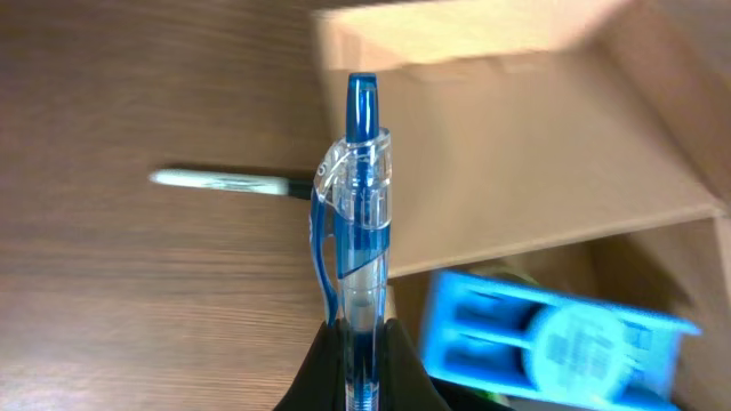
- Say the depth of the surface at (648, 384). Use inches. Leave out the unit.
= 8.1
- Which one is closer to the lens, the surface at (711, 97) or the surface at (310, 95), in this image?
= surface at (711, 97)
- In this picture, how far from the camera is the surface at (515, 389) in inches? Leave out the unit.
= 7.1
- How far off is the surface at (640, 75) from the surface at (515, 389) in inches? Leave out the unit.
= 8.2
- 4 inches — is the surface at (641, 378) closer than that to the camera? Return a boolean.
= False
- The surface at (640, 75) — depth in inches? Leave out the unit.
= 9.2
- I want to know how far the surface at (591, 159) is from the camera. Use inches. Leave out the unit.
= 8.1
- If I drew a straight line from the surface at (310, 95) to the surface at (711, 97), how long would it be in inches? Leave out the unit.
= 9.5
